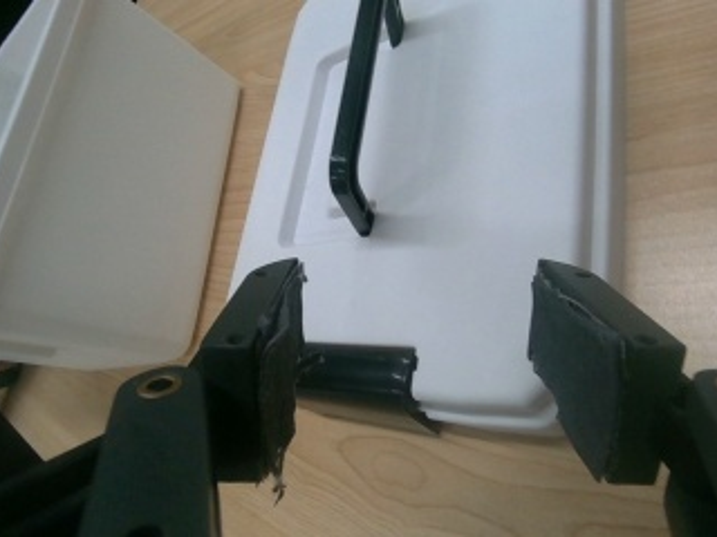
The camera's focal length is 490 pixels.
How far is pixel (666,258) from where the picture was taken? Answer: Approx. 5.8 inches.
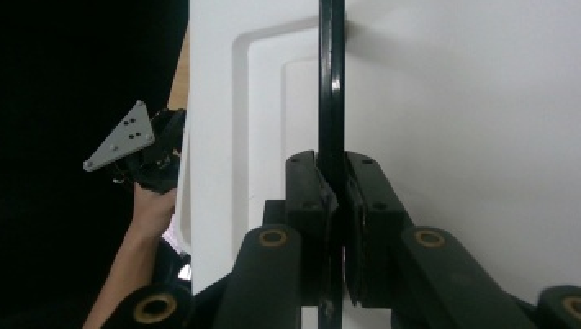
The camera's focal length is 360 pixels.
How far is pixel (123,92) from where the picture was taken? Answer: Approx. 45.2 inches.
